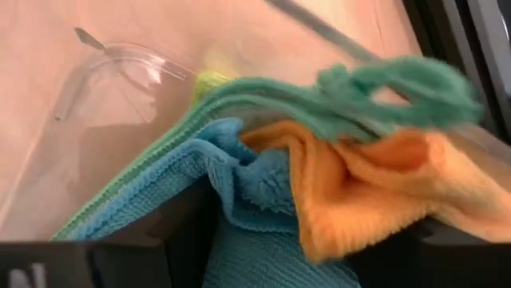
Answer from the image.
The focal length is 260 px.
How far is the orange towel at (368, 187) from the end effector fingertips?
0.041 metres
